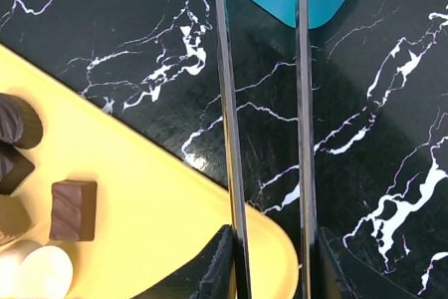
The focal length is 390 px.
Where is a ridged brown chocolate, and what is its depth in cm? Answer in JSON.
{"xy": [12, 120], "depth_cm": 22.1}
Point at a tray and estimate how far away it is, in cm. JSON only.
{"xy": [160, 210], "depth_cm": 23.2}
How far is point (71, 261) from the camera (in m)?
0.222
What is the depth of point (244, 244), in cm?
12.5
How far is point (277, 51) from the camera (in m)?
0.239
